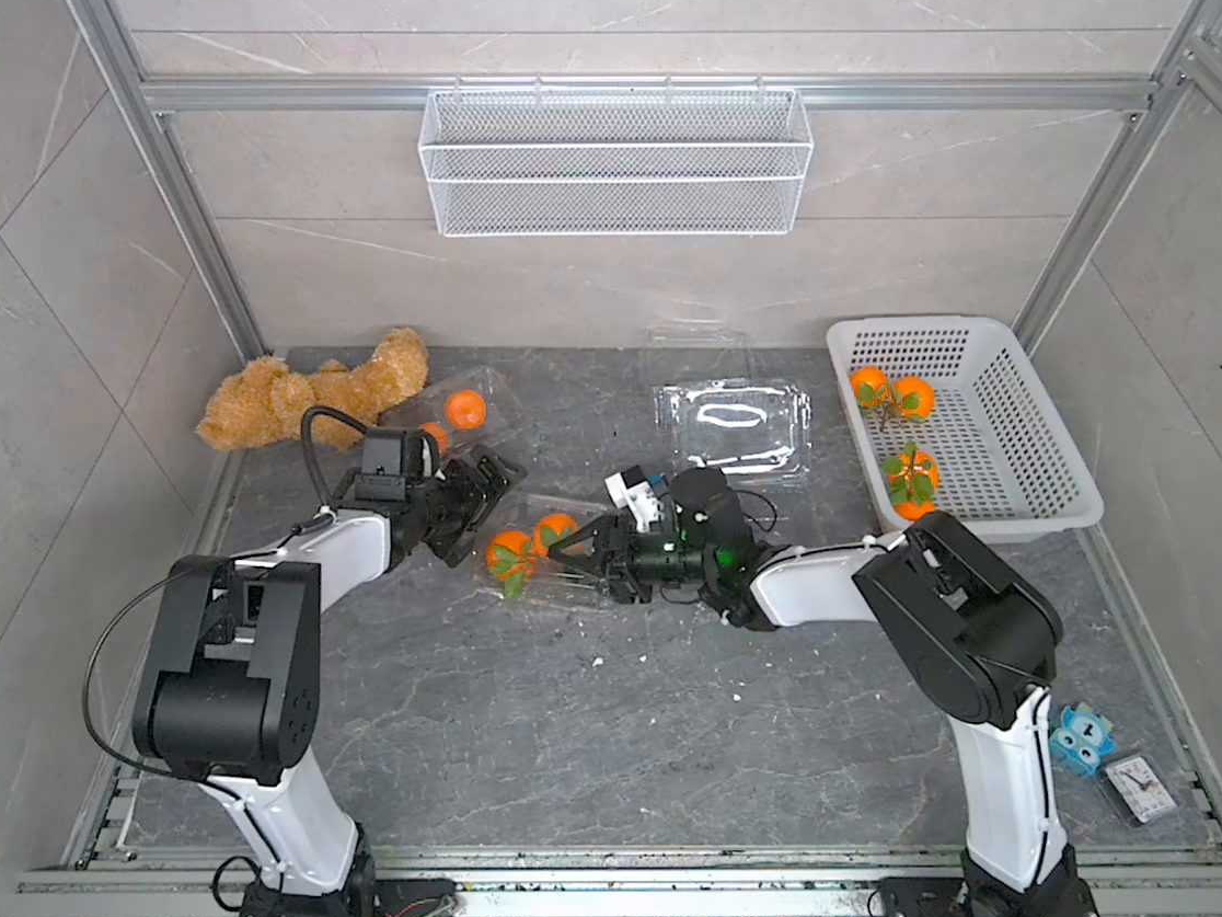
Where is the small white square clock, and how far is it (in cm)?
(1138, 784), 81.3 cm
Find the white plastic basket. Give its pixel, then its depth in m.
(992, 425), 1.119 m
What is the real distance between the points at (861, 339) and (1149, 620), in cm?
50.6
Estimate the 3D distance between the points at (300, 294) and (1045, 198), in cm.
105.3
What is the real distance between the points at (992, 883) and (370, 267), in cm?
101.5
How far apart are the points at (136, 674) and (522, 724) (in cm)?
46.9
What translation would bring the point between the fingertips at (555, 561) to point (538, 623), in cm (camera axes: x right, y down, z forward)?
-2.3, 8.2, 4.2
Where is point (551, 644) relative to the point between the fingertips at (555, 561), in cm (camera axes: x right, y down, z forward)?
-0.7, 10.2, 2.5
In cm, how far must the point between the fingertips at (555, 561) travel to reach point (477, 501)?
11.7
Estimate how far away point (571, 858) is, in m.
0.811
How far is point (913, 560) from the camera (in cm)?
60.4
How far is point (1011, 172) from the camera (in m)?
1.037
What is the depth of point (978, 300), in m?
1.206
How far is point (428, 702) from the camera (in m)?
0.892
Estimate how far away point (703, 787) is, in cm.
83.5
